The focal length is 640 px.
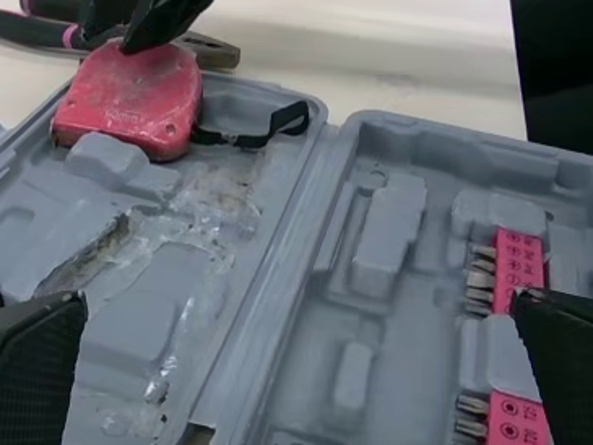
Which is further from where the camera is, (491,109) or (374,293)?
(491,109)

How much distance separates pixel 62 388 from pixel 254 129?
0.23 metres

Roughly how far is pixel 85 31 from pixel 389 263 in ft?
0.54

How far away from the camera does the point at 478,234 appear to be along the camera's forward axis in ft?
0.81

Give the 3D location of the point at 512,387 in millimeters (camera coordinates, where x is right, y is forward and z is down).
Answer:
(61, 184, 47)

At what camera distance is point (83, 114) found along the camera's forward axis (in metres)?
0.27

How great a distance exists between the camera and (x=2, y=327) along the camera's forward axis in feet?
0.24

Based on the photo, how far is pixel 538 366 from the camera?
9.5cm

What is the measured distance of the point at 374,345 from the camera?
203 millimetres

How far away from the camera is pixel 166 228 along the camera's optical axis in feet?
0.79

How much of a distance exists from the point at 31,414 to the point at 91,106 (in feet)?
0.73

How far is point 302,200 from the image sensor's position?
9.84 inches

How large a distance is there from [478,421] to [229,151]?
0.16m

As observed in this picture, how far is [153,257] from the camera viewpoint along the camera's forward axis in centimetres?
22.9

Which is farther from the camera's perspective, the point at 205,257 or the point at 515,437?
the point at 205,257

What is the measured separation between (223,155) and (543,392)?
0.21m

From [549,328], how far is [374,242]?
0.458 feet

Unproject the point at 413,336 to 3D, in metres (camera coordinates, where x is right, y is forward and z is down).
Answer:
(0.037, 0.208, 0.037)

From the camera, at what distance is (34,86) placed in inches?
13.32

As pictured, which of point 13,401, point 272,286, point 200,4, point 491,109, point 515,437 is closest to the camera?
point 13,401

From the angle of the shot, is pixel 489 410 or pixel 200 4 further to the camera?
pixel 200 4

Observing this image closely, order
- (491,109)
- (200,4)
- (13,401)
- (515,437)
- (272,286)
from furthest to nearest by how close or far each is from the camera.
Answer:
(491,109) > (200,4) > (272,286) > (515,437) > (13,401)

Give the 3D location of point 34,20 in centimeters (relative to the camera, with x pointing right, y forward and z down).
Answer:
(-15.4, 37.1, -11.9)
